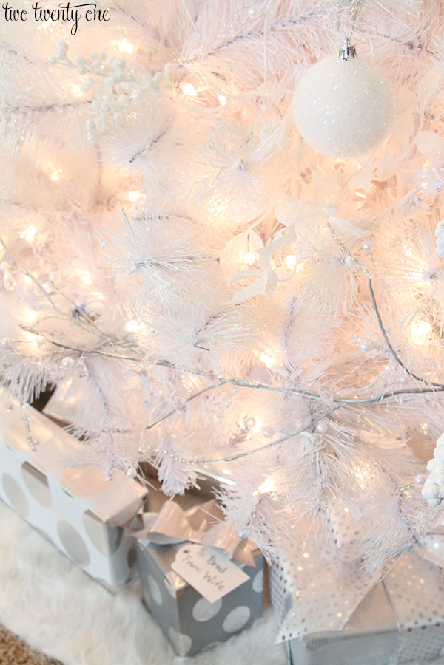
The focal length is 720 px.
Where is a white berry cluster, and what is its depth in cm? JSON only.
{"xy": [112, 86], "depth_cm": 70.6}
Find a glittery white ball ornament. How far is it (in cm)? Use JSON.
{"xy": [344, 105], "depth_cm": 60.4}
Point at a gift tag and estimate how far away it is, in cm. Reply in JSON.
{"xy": [208, 571], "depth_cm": 88.7}
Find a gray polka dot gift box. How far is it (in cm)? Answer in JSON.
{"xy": [204, 573], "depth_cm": 88.5}
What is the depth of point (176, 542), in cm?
91.7
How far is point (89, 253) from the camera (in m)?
0.898
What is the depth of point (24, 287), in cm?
94.3
